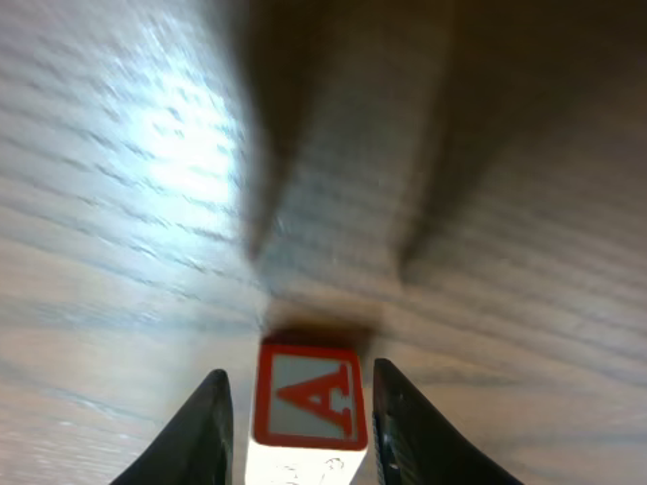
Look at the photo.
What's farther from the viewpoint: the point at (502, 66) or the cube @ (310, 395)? The cube @ (310, 395).
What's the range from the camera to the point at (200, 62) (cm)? ~7.2 cm.
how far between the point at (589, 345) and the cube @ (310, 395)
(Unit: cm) ~8.3 cm.
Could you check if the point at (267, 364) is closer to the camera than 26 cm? Yes.
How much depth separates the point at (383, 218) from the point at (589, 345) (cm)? ~3.4 cm.
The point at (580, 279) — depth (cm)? ~11.3 cm.
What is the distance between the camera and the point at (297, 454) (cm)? ~9.9 cm.
